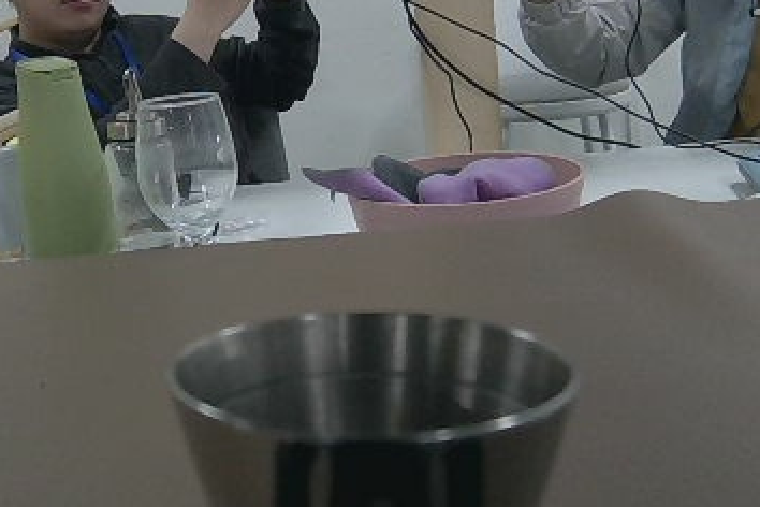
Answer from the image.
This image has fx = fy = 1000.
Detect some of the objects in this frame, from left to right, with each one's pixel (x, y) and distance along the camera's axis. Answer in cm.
1. green vase: [67, 203], 73.7 cm
2. clear wine glass: [185, 155], 74.7 cm
3. purple plush toy: [512, 175], 79.6 cm
4. pink basket: [565, 194], 76.1 cm

